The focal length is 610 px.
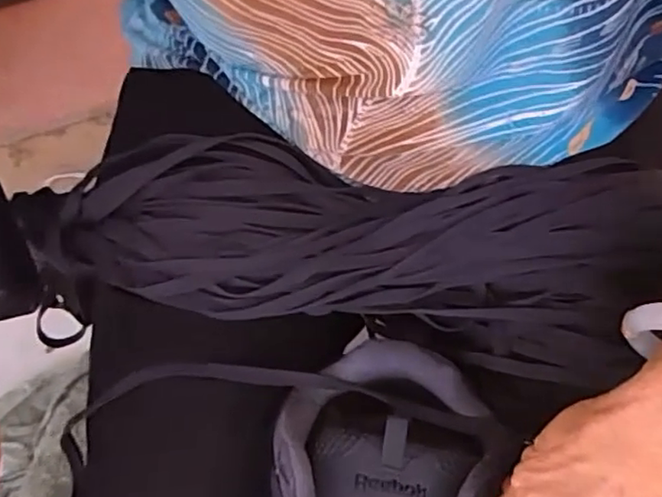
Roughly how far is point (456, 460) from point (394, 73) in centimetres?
19.0

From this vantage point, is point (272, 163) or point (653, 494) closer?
point (653, 494)

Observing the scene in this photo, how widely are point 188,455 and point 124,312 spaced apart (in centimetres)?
10.2

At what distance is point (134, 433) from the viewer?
1.014 feet

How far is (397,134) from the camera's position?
318 millimetres

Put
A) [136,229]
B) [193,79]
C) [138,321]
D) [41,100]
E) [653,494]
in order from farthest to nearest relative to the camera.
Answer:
[41,100] > [193,79] > [138,321] > [136,229] > [653,494]

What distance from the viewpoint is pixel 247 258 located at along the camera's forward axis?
0.312m

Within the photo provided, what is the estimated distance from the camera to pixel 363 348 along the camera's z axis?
0.317m

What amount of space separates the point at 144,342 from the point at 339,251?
130mm

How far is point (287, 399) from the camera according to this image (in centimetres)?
32.9

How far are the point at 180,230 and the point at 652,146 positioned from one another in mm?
294

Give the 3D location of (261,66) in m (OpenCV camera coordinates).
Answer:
(-0.035, -0.092, 0.312)

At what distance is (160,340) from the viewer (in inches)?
14.42

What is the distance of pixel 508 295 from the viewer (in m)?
0.322

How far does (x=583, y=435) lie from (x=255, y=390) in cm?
17.3

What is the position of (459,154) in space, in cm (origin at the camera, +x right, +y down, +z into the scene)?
(7.0, -5.2, 32.7)

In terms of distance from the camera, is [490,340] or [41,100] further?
[41,100]

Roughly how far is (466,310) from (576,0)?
0.547ft

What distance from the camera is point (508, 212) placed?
316 mm

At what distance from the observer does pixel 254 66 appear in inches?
12.44

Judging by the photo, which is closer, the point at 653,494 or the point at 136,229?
the point at 653,494

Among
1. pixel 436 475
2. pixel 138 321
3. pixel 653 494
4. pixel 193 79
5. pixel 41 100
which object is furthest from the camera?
pixel 41 100

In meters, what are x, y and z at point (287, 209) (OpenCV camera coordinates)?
(-0.022, -0.021, 0.328)
